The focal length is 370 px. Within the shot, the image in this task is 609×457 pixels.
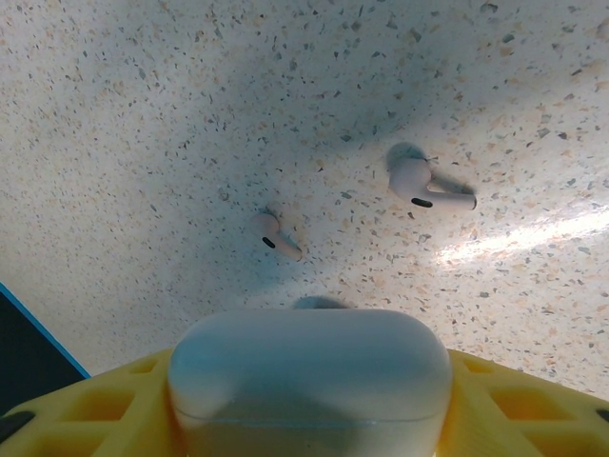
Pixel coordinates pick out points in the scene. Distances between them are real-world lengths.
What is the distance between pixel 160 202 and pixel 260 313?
17.6 cm

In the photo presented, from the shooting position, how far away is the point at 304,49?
14.0cm

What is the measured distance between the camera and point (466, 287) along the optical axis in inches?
6.45

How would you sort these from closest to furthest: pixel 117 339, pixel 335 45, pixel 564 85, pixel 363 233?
pixel 564 85 → pixel 335 45 → pixel 363 233 → pixel 117 339

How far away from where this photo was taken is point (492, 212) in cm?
14.1

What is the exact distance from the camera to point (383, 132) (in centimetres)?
14.4

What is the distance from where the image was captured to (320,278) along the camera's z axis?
20.4 cm

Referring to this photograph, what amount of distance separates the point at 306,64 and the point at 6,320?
0.62 meters

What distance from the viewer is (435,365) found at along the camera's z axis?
71 mm

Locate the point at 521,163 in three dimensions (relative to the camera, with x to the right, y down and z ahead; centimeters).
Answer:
(7.4, -2.4, 12.7)

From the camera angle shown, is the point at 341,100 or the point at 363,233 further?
the point at 363,233

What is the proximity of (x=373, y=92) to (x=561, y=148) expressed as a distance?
65 mm

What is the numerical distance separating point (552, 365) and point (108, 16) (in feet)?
0.85

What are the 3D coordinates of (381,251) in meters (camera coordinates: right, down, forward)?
(0.035, 0.009, 0.175)

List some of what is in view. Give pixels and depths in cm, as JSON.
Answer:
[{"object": "white charging case", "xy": [309, 376], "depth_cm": 6.8}]

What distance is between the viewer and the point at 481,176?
136mm

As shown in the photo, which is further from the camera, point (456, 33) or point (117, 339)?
point (117, 339)

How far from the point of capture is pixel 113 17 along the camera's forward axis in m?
0.17
